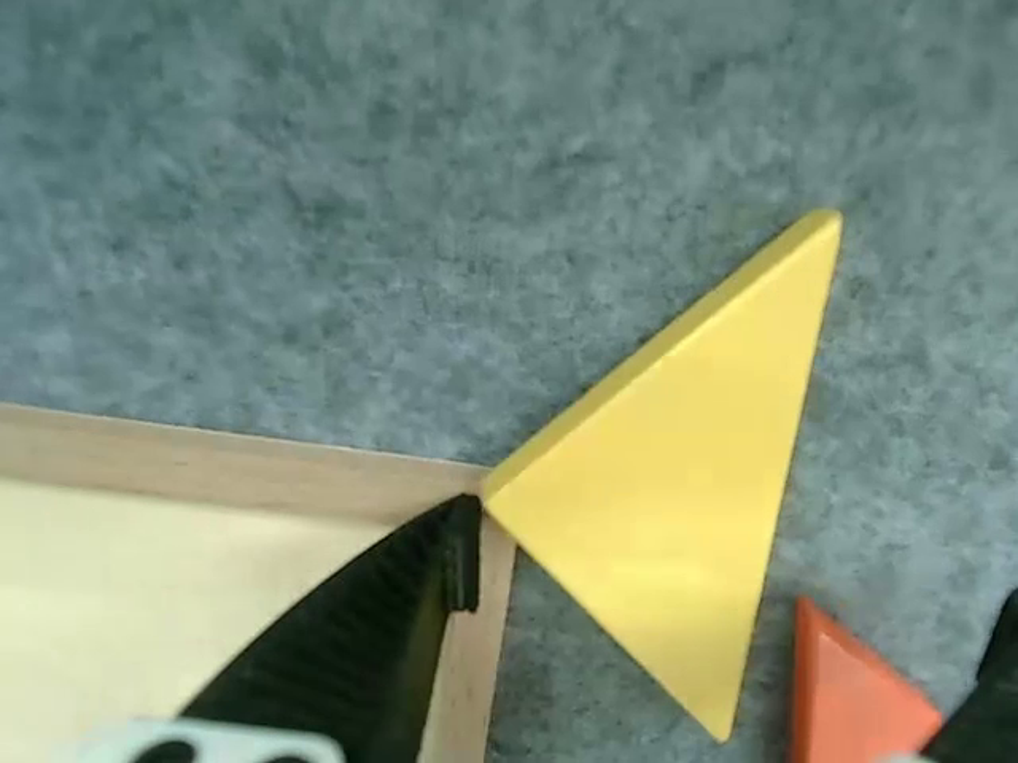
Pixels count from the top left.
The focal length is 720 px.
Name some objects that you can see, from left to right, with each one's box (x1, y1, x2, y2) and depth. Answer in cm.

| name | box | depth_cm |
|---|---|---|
| wooden tray | [0, 404, 514, 763] | 13.2 |
| yellow triangle block | [482, 210, 841, 741] | 11.3 |
| orange triangle block | [791, 598, 942, 763] | 12.7 |

